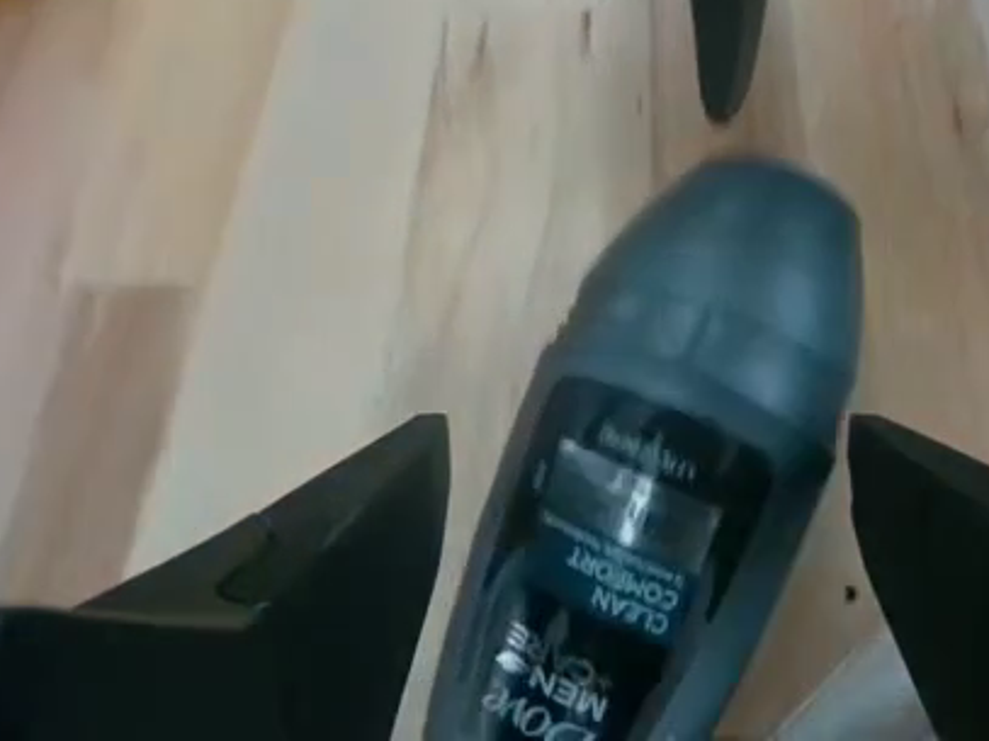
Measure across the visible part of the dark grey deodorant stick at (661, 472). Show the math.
True size ≈ 4.4 cm
Opposite edges: (518, 419), (807, 527)
Size in the image = √((807 − 518)² + (527 − 419)²) = 309 px
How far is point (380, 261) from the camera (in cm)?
17.0
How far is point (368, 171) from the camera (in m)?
0.182
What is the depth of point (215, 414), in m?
0.156
